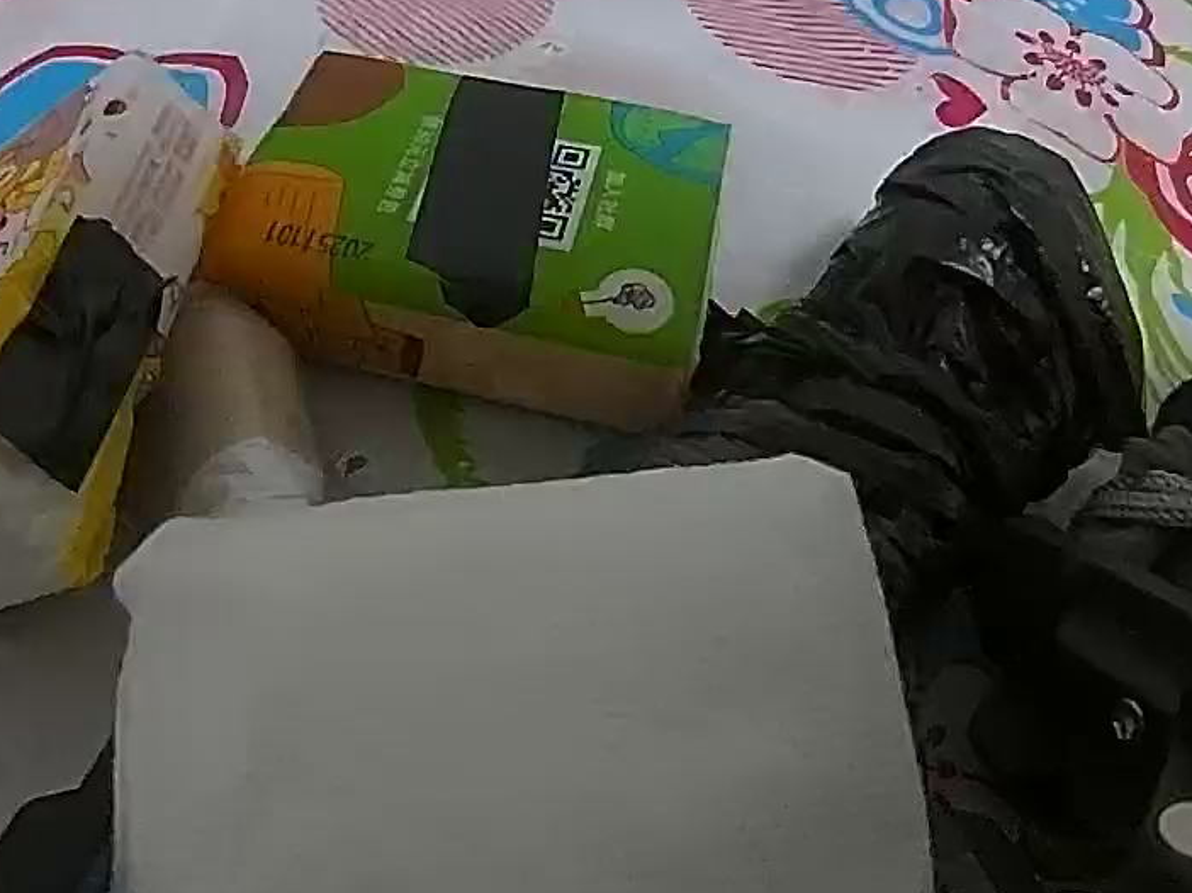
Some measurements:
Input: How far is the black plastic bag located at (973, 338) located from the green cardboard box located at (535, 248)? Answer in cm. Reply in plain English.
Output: The distance is about 6.2 centimetres.
